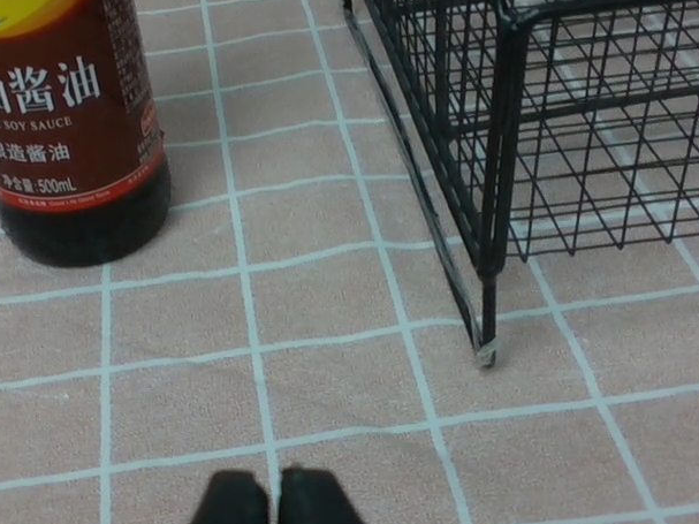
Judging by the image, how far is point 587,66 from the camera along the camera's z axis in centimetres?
46.1

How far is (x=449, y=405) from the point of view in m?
0.327

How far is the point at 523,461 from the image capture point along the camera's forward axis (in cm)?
31.3

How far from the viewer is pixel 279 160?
421 millimetres

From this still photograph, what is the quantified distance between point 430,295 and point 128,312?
10.5 cm

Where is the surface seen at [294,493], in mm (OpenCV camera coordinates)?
(-6, 24, 106)

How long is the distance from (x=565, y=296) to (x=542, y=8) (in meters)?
0.144

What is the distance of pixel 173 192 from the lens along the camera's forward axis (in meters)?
0.406

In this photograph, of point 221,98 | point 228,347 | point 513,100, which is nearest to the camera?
point 513,100

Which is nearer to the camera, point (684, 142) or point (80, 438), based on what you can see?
point (80, 438)

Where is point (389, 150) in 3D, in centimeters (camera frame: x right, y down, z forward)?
(1.6, -4.5, 42.5)

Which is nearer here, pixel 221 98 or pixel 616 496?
pixel 616 496

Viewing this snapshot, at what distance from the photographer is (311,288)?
0.367 metres

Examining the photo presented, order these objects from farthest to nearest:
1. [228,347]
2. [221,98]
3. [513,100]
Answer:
[221,98]
[228,347]
[513,100]

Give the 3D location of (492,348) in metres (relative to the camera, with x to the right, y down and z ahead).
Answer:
(0.045, 0.027, 0.334)

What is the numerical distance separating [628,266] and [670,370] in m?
0.048

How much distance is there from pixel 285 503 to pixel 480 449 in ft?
0.717

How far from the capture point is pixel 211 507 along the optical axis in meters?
0.102

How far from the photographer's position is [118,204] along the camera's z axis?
36.1 cm

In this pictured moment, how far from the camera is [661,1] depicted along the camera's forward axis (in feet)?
0.800

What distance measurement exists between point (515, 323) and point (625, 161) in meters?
0.097

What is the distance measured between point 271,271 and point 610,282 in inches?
4.62
